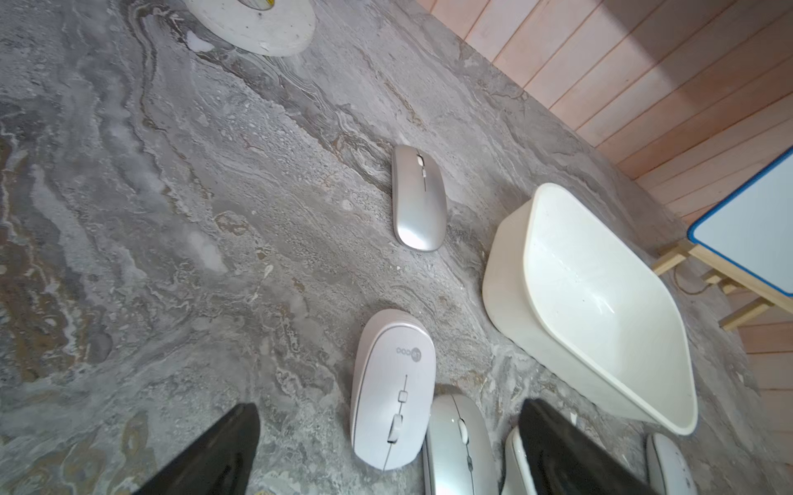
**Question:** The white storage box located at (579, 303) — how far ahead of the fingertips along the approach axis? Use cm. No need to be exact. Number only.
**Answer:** 22

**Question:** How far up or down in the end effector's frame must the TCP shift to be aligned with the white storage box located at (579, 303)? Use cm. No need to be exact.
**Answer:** 12 down

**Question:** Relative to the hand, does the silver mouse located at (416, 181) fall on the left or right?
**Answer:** right

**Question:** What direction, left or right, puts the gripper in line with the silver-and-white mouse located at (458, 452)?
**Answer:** right

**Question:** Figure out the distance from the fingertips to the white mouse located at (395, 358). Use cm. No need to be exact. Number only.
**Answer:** 9

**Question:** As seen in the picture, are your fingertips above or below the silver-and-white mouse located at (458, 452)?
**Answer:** above

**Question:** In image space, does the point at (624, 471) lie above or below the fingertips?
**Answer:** below

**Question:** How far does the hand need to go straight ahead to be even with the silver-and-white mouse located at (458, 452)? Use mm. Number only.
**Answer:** 51

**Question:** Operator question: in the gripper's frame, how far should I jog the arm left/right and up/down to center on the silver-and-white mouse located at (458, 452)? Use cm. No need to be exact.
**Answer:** 5 to the right / 11 down

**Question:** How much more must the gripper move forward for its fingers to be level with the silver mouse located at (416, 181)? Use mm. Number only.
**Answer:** 198

